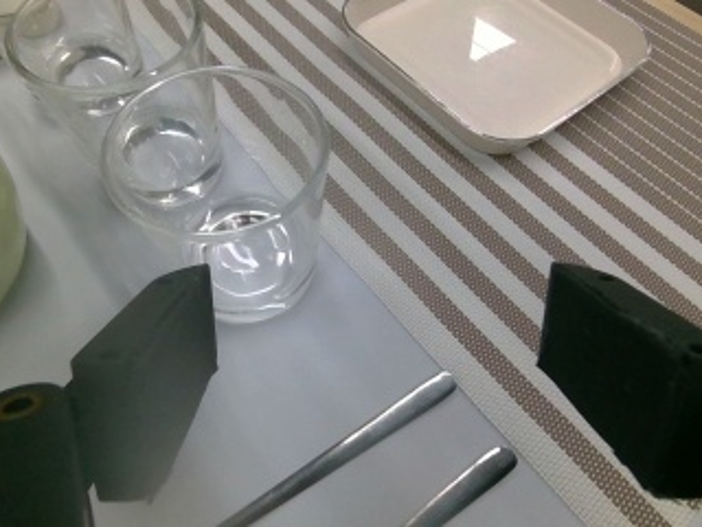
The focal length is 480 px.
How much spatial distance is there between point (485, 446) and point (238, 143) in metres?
0.195

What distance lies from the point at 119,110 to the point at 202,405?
0.389 ft

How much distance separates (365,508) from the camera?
0.182 m

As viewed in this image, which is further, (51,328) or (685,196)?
(685,196)

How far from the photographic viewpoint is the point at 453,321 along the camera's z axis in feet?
0.721

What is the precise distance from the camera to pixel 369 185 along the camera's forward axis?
25.4 cm

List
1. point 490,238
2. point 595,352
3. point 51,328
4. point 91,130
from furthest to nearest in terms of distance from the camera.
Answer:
1. point 490,238
2. point 51,328
3. point 91,130
4. point 595,352

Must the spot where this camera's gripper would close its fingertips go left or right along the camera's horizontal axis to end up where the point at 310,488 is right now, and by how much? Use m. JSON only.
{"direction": "left", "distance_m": 0.021}

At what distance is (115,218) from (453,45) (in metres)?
0.231

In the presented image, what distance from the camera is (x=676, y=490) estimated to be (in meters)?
0.068

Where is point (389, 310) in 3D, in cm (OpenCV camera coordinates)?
(1.8, 2.2, 22.1)

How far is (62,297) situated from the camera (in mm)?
215

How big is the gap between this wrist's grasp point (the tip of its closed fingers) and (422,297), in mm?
116

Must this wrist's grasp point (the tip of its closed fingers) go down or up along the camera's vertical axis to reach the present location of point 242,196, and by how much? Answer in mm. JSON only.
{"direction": "up", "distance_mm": 43}

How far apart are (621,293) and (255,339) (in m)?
0.160

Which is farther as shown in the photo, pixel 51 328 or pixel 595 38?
pixel 595 38

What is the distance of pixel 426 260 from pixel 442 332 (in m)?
0.037

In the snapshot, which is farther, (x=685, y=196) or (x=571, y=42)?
(x=571, y=42)

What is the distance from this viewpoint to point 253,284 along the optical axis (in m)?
0.205

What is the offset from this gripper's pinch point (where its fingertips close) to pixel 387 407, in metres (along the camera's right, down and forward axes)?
(0.010, 0.052, 0.087)

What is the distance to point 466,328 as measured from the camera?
0.219 meters

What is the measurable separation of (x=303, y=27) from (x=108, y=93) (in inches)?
7.16

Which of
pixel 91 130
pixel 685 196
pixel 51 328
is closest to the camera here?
pixel 91 130

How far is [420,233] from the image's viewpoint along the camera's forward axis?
9.50 inches

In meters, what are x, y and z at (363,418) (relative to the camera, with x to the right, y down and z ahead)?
(0.005, 0.064, 0.197)

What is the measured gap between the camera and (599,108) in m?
0.290

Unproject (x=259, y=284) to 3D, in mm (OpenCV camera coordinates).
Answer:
(-40, 9, 206)
